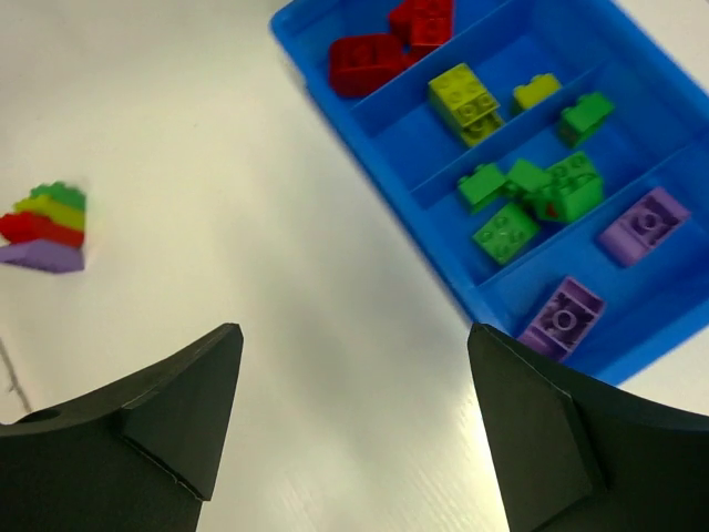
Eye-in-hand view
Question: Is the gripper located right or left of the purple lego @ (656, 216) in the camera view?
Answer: Left.

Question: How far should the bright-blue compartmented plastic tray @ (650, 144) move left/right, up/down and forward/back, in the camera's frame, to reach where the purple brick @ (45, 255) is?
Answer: Left 491 millimeters, down 81 millimeters, forward 52 millimeters.

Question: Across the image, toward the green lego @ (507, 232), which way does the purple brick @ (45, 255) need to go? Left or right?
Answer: Right.

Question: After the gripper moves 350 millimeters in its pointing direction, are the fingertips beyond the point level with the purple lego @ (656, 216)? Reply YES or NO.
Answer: YES.

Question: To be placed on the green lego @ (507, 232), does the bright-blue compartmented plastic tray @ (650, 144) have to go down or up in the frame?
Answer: Down.

